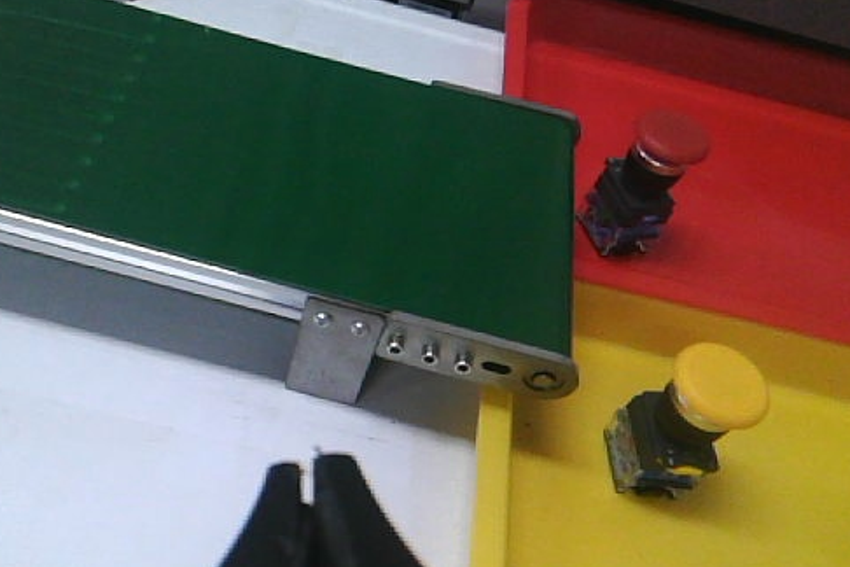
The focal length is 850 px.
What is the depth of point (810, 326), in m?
0.417
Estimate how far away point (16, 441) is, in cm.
36.4
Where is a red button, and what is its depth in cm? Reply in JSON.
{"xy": [677, 140], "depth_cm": 42.2}
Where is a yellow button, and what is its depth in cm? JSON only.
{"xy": [719, 385], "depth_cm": 33.6}
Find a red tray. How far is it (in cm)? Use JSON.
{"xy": [766, 237], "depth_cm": 50.0}
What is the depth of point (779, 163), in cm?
54.4
